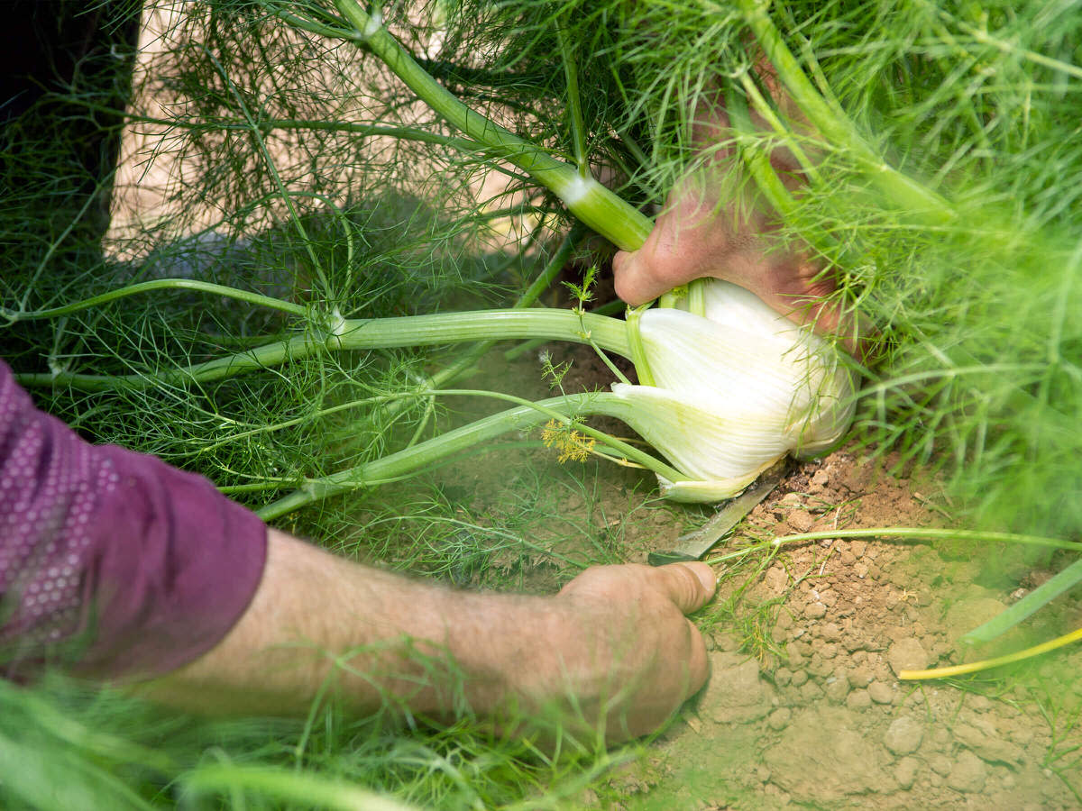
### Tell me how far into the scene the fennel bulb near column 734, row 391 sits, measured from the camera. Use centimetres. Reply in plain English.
Roughly 57.4 cm from the viewpoint.

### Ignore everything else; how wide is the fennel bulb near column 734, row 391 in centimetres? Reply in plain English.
That'd be about 11.4 cm.

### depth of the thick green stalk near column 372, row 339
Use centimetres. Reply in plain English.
Somewhere near 59.4 cm.

